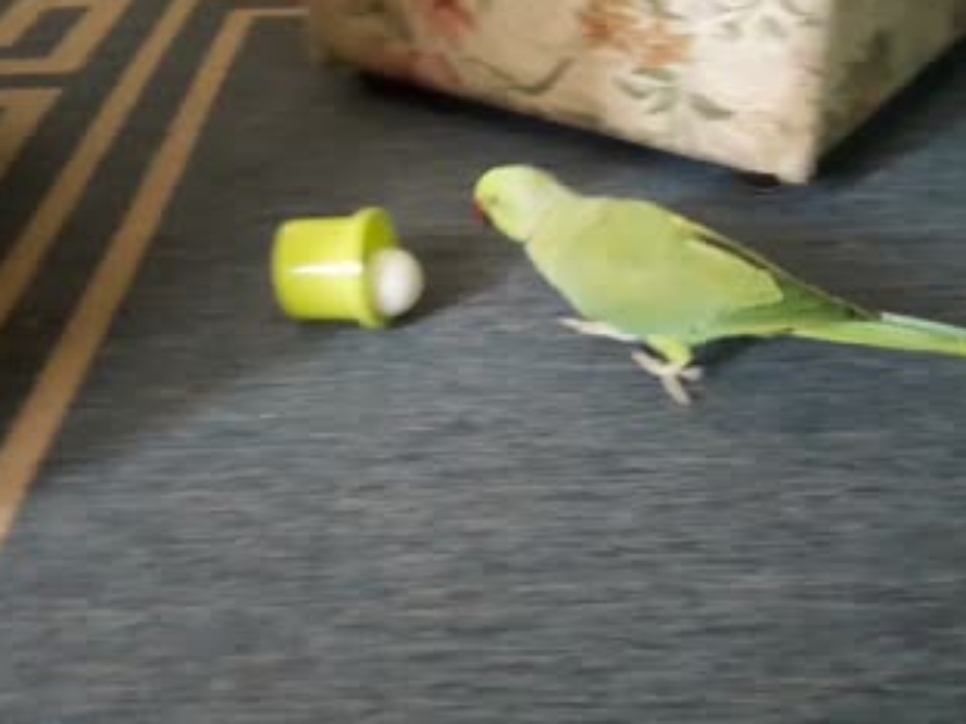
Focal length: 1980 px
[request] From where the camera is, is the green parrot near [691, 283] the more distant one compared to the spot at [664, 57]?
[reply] no
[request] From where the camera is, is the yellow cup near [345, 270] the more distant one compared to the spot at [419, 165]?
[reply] no
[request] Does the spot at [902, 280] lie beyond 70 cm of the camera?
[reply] yes
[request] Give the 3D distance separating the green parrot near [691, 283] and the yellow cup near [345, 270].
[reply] 22.7 cm
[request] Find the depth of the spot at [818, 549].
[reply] 107.2 cm
